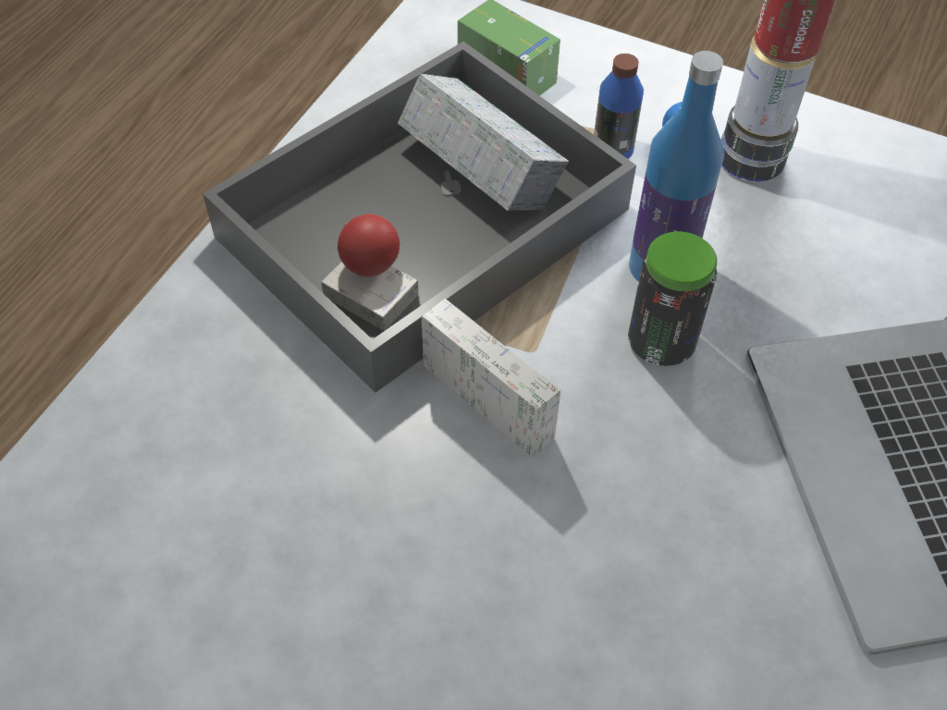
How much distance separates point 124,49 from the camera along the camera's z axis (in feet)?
8.45

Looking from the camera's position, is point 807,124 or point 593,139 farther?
point 807,124

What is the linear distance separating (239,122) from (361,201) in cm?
118.8

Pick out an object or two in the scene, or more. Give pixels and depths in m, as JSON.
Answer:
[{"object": "jar", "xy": [672, 298], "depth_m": 1.119}, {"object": "bottle", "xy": [682, 165], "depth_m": 1.127}]

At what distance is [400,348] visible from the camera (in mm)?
1175

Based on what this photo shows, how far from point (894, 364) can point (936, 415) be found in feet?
0.23

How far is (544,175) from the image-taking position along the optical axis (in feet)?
4.26

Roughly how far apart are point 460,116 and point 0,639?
748 mm

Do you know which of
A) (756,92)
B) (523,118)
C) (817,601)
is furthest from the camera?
(523,118)

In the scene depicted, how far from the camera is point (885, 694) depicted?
1.01 meters

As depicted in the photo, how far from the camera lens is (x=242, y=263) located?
4.255 feet

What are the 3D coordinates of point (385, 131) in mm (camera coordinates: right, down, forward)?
(-112, -283, 1408)

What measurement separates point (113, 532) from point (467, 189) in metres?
0.58

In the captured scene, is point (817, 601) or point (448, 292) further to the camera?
point (448, 292)

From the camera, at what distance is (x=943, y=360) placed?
121.2 centimetres

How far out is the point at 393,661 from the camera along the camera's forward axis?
3.356ft

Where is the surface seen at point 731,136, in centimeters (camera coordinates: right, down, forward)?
(31.4, -26.6, 135.1)

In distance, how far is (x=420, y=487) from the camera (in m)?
1.13
